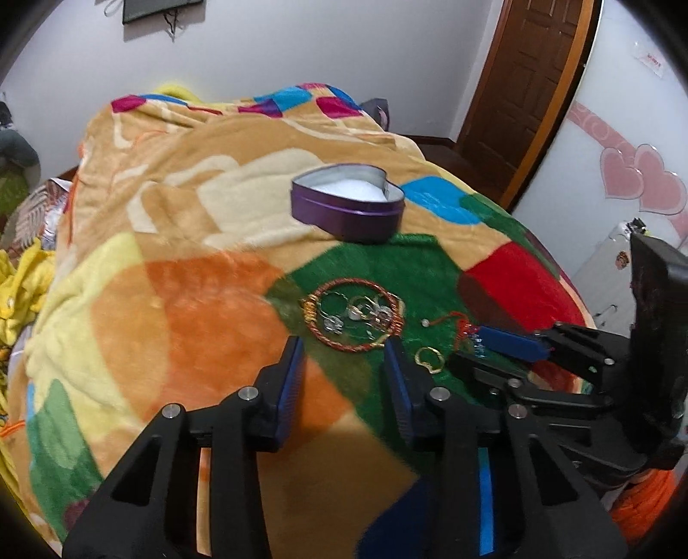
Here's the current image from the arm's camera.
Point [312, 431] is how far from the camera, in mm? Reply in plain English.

The depth of point [312, 431] is 106 mm.

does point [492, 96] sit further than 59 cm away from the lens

Yes

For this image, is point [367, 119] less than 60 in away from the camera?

Yes

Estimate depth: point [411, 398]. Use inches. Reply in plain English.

From the lens, point [411, 398] is about 3.1 in away.

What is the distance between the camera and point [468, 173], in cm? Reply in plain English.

Seen from the camera, point [468, 173] lies at a depth of 171.8 cm.

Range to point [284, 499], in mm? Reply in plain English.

Seen from the camera, point [284, 499] lies at a depth of 81 mm.

